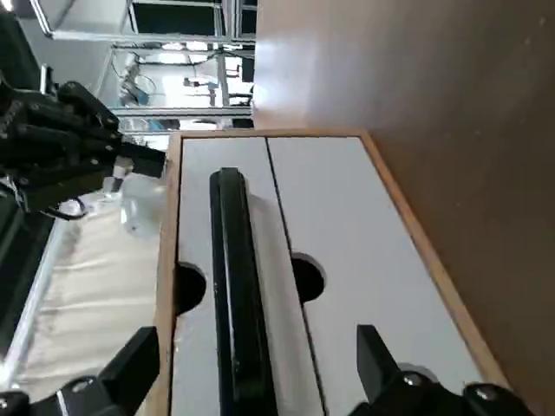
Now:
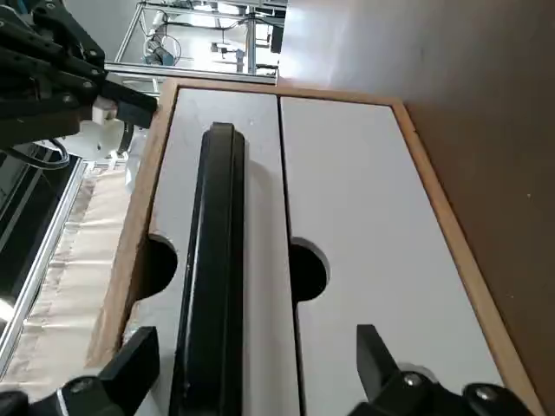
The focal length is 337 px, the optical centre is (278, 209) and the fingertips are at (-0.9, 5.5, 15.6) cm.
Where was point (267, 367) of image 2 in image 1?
[288, 356]
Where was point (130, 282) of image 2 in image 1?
[172, 301]
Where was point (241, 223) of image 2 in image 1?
[252, 245]
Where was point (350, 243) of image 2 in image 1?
[339, 253]
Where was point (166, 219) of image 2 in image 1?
[191, 249]
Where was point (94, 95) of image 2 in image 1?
[114, 156]
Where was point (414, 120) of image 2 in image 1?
[378, 147]
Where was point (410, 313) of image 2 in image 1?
[393, 305]
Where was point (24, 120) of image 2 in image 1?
[63, 183]
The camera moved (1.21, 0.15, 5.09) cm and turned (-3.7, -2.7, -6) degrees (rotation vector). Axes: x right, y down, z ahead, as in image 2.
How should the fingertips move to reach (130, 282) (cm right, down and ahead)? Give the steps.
In image 1: (172, 301)
Lens distortion: small
Corrected for the turn = (172, 301) rotated by (3.7, 2.7, 6) degrees = (183, 267)
Parallax in x = 183 − 130 = 53 px
Pixels from centre = 183 − 278 = -95 px
Depth = (focal length × move right − pixels from centre × move ahead) / parallax = (337 × 1.21 − (-95) × 5.09) / 53 = (407.77 − (-483.55)) / 53 = 891.32 / 53 = 16.8 cm
Right of the camera = (x − centre x) × depth / focal length = (130 − 278) × 16.8 / 337 = -7.4 cm
Down from the camera = (y − centre y) × depth / focal length = (282 − 209) × 16.8 / 337 = 3.6 cm
Offset = (right, down, depth) − fingertips = (-7.4, 3.6, 16.8) − (-0.9, 5.5, 15.6) = (-6.5, -1.9, 1.2) cm
Between the fingers? no
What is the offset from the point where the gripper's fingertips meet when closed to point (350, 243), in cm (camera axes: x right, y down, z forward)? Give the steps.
In image 1: (339, 253)
Lens distortion: small
Corrected for the turn = (339, 253) rotated by (3.7, 2.7, 6) degrees = (351, 238)
Parallax in y = 238 − 243 = -5 px, too small to triangulate
Depth ≈ 20.3 cm
Right of the camera = (x − centre x) × depth / focal length = (350 − 278) × 20.3 / 337 = 4.3 cm
Down from the camera = (y − centre y) × depth / focal length = (243 − 209) × 20.3 / 337 = 2.0 cm
Offset = (right, down, depth) − fingertips = (4.3, 2.0, 20.3) − (-0.9, 5.5, 15.6) = (5.2, -3.5, 4.7) cm
Between the fingers? no
